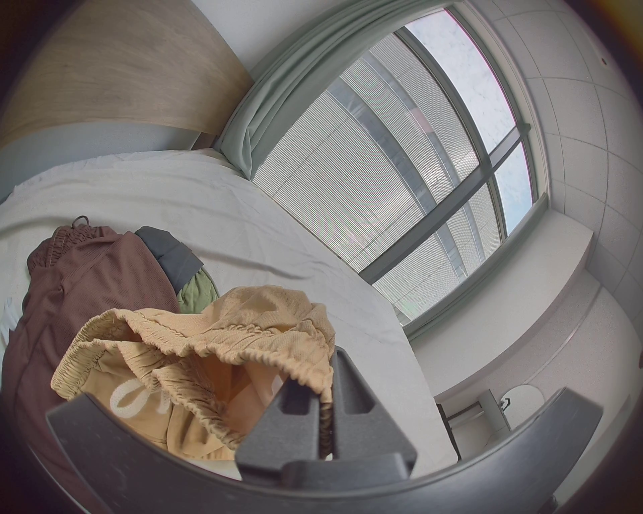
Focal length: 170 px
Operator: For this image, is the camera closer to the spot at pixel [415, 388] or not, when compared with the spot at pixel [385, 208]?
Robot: yes
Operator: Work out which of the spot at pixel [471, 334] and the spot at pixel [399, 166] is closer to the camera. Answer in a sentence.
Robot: Out of the spot at pixel [471, 334] and the spot at pixel [399, 166], closest to the camera is the spot at pixel [399, 166].
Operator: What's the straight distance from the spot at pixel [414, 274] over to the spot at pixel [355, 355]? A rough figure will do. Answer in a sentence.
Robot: The Euclidean distance from the spot at pixel [414, 274] to the spot at pixel [355, 355] measures 4 ft.
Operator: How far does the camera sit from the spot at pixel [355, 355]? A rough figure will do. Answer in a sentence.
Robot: The spot at pixel [355, 355] sits 2 ft from the camera.
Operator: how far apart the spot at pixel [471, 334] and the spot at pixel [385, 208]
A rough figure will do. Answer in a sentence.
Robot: Between the spot at pixel [471, 334] and the spot at pixel [385, 208], the distance is 5 ft.
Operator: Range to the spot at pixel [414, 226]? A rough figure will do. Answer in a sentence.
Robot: Looking through the camera, the spot at pixel [414, 226] is about 5 ft away.
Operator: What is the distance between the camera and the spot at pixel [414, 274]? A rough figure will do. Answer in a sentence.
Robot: The spot at pixel [414, 274] lies at roughly 5 ft from the camera.
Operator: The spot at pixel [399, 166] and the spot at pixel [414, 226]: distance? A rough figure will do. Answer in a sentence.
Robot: A straight line from the spot at pixel [399, 166] to the spot at pixel [414, 226] would be 2 ft long.
